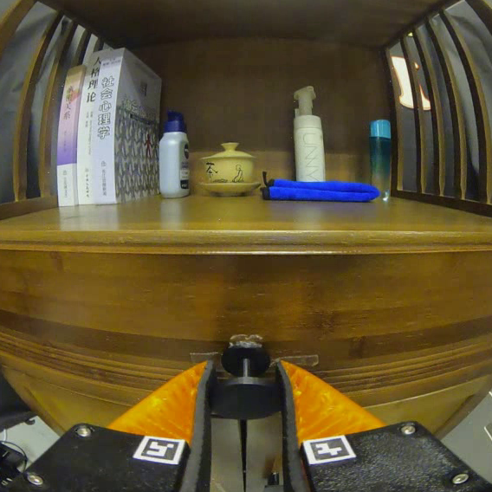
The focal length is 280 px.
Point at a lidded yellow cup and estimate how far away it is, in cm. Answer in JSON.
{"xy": [229, 170], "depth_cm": 36.6}
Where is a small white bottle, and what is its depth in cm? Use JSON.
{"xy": [174, 155], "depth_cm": 35.7}
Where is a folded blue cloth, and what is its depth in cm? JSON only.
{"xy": [322, 190], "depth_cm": 32.5}
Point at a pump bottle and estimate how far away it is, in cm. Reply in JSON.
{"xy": [307, 139], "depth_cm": 38.1}
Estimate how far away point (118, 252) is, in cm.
15.7
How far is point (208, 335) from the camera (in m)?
0.16
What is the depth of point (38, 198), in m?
0.29
